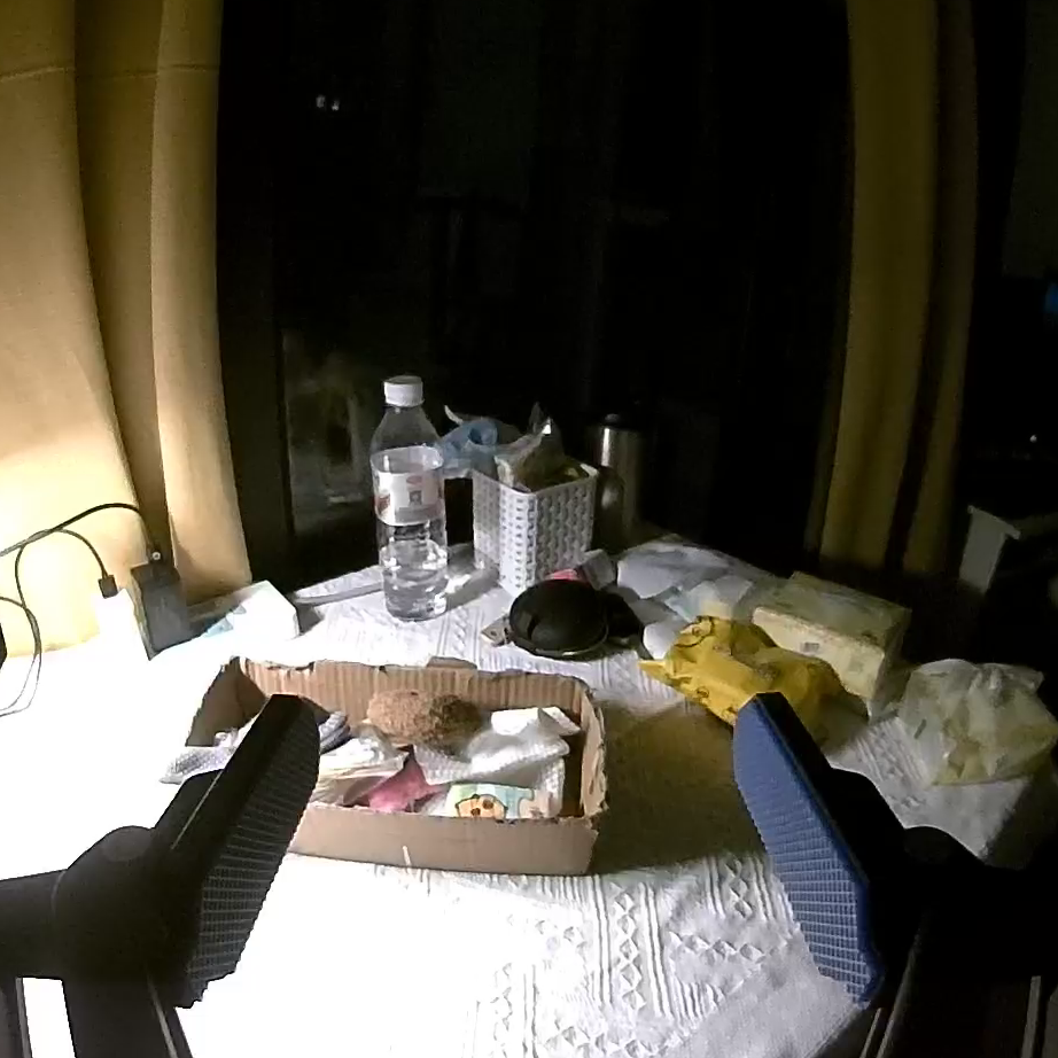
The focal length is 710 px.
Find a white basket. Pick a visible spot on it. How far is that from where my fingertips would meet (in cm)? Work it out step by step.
Where the fingertips would meet: at (533, 706), depth ~ 12.9 cm
White basket: at (533, 536), depth ~ 67.5 cm
Ahead = object depth - fingertip depth = 67.5 - 12.9 = 54.6 cm
Right of the fingertips ~ 0.4 cm
Down from the fingertips ~ -1.3 cm
Total distance = sqrt(ahead**2 + right**2 + down**2) = sqrt(54.6**2 + 0.4**2 + (-1.3)**2) = 54.6 cm
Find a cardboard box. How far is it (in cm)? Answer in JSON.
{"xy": [533, 847], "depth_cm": 37.9}
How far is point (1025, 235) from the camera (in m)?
1.455
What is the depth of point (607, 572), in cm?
70.0
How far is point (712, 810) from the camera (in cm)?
45.1
